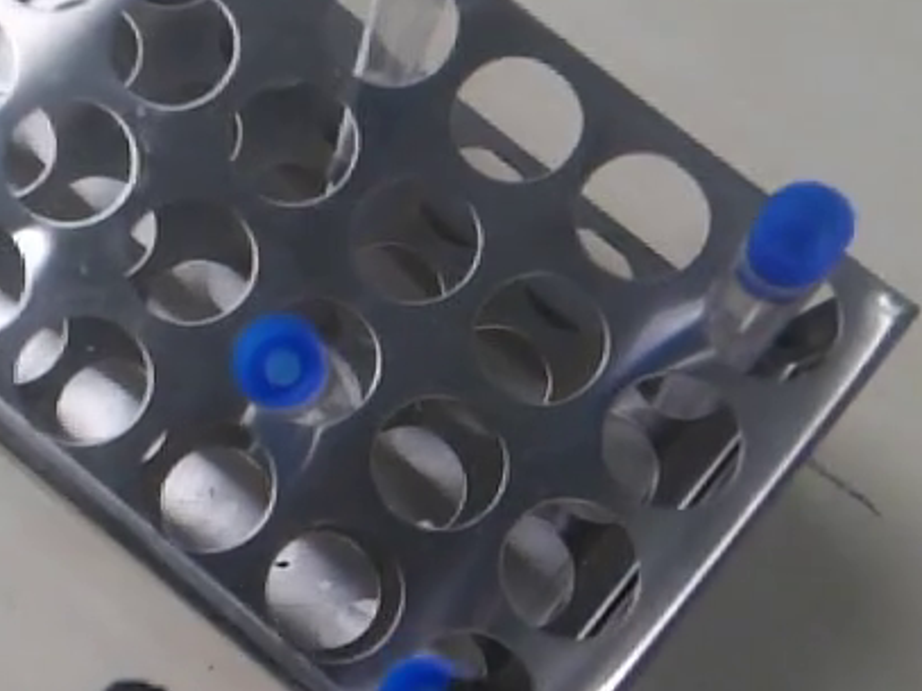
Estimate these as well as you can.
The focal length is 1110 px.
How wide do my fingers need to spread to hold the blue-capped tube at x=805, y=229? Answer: 0.012 metres.
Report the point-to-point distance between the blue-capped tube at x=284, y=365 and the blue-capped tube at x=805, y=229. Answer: 0.072 metres.
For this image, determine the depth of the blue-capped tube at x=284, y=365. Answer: 0.146 metres.
